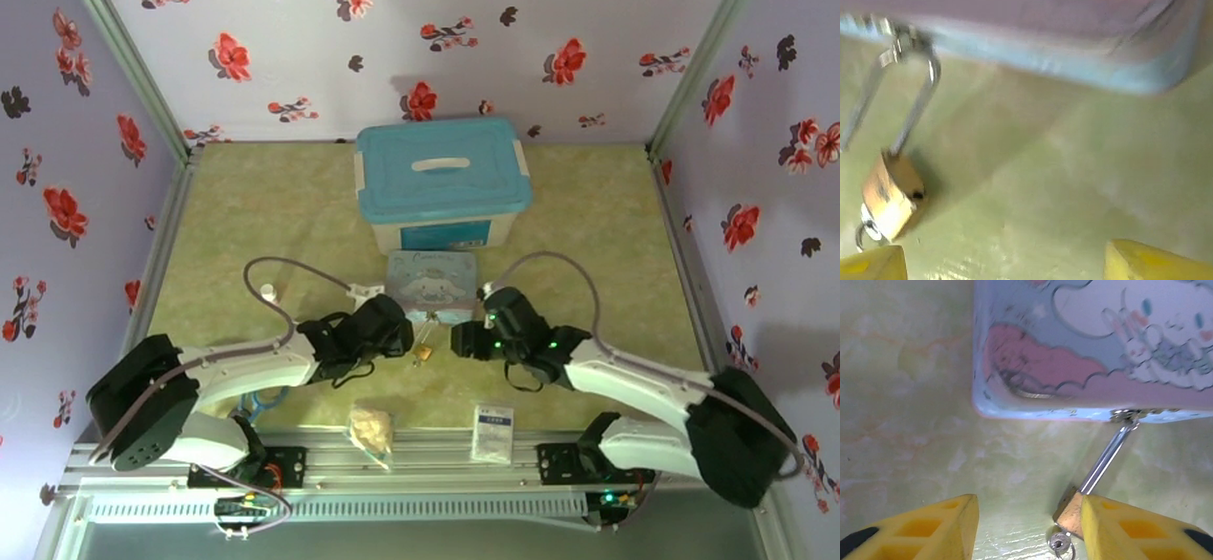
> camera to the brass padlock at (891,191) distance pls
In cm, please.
about 16 cm
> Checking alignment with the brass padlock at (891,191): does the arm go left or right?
left
